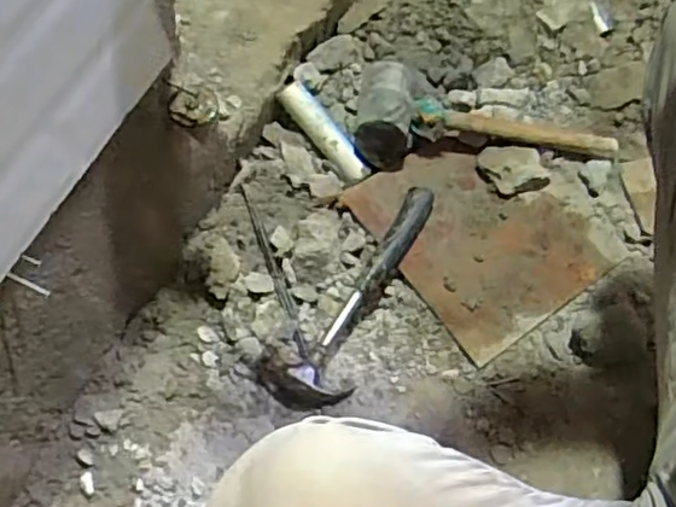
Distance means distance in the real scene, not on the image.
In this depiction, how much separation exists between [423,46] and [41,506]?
0.678 metres

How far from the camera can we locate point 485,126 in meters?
0.823

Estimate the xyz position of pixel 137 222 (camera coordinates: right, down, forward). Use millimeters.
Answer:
(-183, -28, 639)

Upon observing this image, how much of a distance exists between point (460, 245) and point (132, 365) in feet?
1.215

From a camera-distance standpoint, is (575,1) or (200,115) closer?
(200,115)

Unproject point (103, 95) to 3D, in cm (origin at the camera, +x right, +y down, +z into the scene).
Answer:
(-16.0, -10.7, 47.9)

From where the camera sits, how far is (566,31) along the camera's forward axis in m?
0.896

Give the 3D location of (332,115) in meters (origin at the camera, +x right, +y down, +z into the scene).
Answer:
(-0.006, -0.165, 0.838)

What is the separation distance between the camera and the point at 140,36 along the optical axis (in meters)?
0.492

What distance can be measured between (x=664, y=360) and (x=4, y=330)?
49.7cm

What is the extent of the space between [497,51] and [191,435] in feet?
1.948

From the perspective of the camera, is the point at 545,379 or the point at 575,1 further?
the point at 575,1

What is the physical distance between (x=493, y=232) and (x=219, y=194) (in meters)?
0.312

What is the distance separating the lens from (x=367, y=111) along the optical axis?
2.554 ft

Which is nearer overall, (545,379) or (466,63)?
(545,379)

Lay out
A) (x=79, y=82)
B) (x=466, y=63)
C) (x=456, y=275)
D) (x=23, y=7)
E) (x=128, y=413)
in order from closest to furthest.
(x=23, y=7) → (x=79, y=82) → (x=128, y=413) → (x=456, y=275) → (x=466, y=63)

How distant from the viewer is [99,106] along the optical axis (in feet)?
1.577

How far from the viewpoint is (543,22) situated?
0.897m

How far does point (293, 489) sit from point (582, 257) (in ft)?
1.978

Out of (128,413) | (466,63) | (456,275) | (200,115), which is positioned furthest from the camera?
(466,63)

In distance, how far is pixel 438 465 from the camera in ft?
1.007

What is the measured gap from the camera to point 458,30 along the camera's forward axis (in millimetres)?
908

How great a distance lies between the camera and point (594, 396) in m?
0.720
